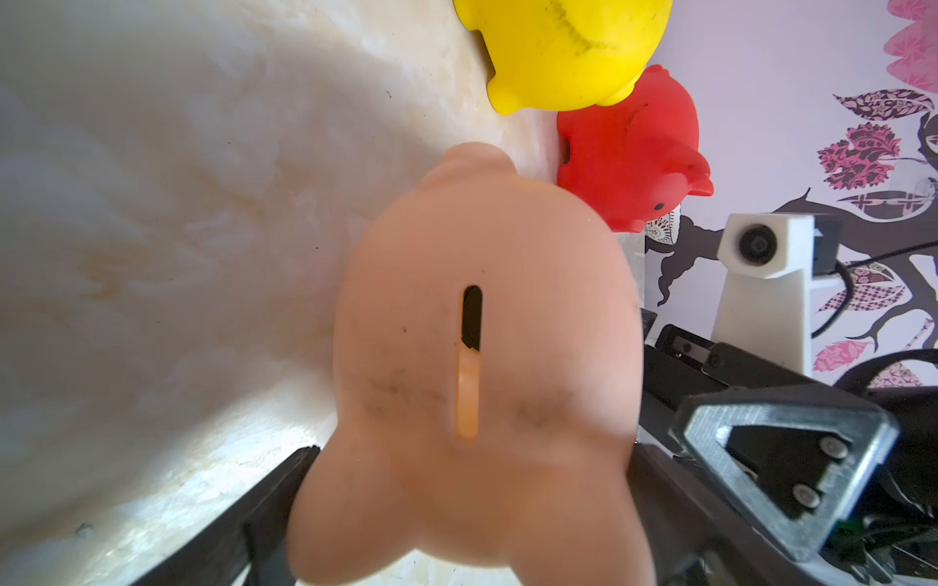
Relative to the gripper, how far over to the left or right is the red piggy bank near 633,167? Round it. right 12cm
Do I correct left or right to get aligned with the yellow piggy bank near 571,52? right
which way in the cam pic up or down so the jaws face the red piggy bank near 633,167 up
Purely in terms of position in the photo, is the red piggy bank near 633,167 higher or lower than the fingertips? higher
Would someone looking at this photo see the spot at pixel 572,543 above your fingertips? no
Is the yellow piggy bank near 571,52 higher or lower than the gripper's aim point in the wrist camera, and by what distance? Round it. up 11cm
